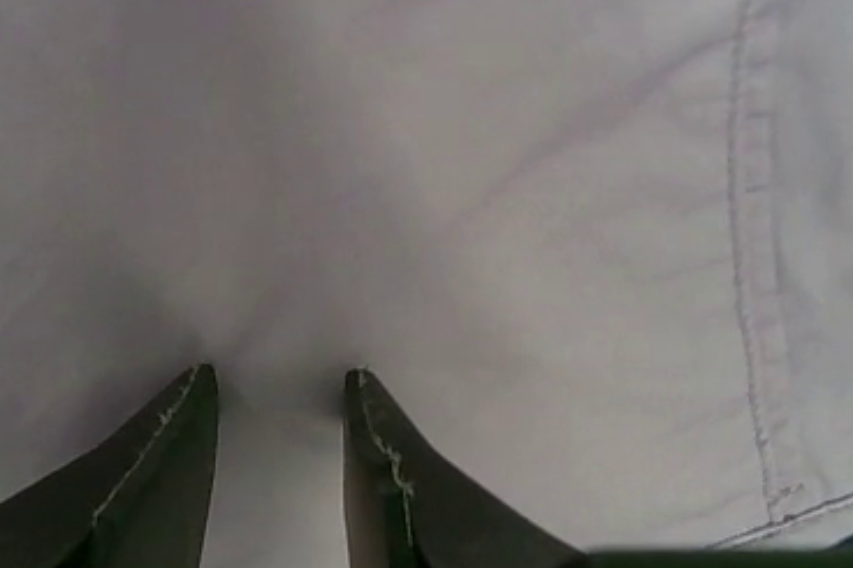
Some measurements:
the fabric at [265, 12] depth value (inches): 4.9
